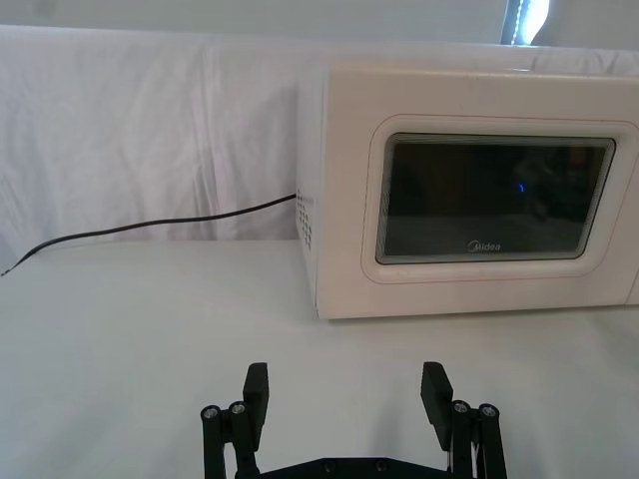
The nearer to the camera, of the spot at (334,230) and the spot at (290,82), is the spot at (334,230).
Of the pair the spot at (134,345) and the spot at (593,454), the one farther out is the spot at (134,345).
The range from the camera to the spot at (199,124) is twenty-four inches.
